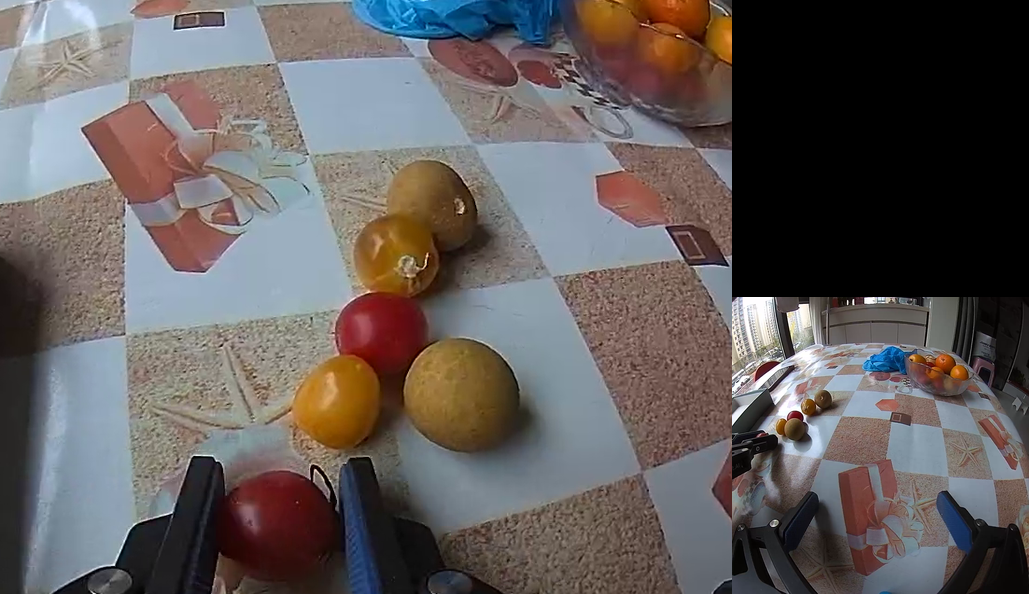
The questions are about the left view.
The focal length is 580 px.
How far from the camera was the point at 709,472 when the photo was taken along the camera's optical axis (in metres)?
0.14

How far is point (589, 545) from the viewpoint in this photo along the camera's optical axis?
12.6 centimetres

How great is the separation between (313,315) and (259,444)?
0.133 feet

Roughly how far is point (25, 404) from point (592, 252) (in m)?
0.18

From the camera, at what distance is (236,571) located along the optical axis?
11.3 centimetres

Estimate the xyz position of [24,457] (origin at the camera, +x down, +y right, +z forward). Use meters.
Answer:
(0.040, -0.084, 0.120)

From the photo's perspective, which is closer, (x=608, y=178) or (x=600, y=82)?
(x=608, y=178)

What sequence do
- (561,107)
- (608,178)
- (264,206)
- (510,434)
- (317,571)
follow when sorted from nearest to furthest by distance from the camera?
(317,571) → (510,434) → (264,206) → (608,178) → (561,107)

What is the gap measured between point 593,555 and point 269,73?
21.4 centimetres

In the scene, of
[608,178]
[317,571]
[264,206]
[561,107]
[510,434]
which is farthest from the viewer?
[561,107]

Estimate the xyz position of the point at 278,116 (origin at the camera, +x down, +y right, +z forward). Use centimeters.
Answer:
(-6.9, -3.2, 21.2)

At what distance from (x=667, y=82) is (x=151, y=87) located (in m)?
0.23

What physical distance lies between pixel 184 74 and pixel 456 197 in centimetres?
13.8

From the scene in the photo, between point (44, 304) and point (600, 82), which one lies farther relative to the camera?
point (600, 82)

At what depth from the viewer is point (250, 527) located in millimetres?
102

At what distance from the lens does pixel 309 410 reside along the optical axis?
12.6 centimetres

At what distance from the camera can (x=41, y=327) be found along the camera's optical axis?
0.472 ft

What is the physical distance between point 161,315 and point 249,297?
0.03 metres

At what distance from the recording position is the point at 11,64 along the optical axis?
0.759ft

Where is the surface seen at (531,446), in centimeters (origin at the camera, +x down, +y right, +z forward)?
(3.8, 4.3, 14.1)

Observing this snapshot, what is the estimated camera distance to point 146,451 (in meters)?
0.13

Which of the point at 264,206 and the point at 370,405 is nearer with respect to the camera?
the point at 370,405

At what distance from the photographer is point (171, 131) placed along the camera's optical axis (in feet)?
0.66
